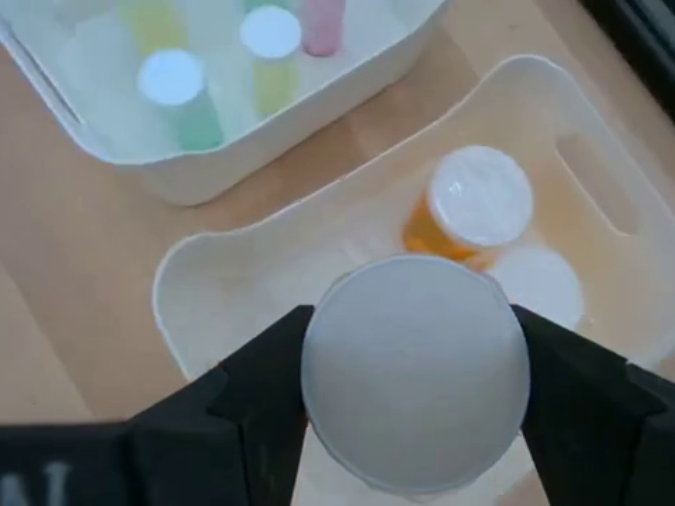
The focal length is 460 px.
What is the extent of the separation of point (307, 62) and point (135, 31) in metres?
0.091

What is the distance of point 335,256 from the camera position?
24.7cm

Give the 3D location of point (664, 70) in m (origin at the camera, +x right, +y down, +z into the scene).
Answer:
(0.208, -0.116, 0.274)

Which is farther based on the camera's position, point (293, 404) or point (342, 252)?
point (342, 252)

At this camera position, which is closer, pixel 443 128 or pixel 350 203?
pixel 443 128

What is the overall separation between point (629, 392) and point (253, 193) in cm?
21.3

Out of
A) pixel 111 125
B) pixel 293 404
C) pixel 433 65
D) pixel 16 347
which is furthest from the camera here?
pixel 433 65

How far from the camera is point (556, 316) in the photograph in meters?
0.180

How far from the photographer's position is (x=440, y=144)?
247 mm

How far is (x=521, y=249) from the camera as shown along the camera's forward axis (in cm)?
18.6

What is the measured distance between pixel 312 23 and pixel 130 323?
0.181 meters

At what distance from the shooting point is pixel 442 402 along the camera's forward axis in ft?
0.279

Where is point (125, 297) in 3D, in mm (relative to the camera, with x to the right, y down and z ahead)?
(-105, 22, 233)

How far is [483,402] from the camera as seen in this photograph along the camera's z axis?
85 millimetres

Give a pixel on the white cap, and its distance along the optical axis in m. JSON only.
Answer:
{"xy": [414, 368], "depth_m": 0.086}

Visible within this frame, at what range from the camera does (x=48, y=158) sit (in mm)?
244

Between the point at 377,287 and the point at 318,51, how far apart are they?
0.215 meters

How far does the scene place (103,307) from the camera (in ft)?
0.758
